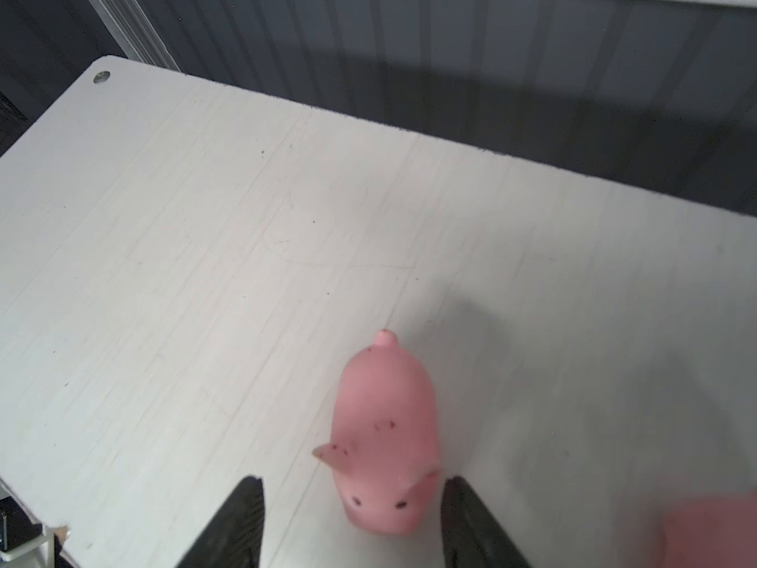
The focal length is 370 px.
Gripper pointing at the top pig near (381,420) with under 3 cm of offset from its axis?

yes

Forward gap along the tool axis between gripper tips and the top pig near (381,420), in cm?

1.1 cm

